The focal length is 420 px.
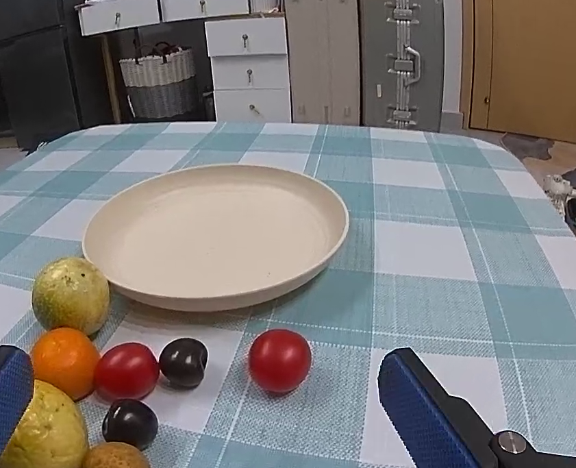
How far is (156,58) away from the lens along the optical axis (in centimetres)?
164.7

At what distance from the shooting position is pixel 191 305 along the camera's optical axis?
0.711 ft

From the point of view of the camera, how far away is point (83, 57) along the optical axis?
1702 mm

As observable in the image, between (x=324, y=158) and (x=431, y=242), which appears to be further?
(x=324, y=158)

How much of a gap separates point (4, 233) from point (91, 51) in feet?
5.905

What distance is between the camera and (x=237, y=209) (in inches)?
13.37

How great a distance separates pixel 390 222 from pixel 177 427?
0.230 meters

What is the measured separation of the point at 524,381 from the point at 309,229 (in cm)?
18.4

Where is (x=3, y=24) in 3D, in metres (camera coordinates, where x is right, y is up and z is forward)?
(-1.374, 1.084, 1.555)

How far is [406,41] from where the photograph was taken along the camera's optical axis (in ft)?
4.765

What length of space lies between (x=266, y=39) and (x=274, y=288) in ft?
5.199

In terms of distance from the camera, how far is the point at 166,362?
0.186m

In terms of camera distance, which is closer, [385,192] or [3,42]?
[385,192]

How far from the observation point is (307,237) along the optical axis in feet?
0.998

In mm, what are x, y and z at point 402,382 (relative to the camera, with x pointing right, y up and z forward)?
(30, -36, 98)

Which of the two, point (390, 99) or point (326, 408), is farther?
point (390, 99)

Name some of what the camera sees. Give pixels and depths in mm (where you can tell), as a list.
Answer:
- green guava (70, 295): 193 mm
- empty cream plate (159, 294)
- yellow-green fruit (50, 438): 122 mm

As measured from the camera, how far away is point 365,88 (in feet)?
5.246
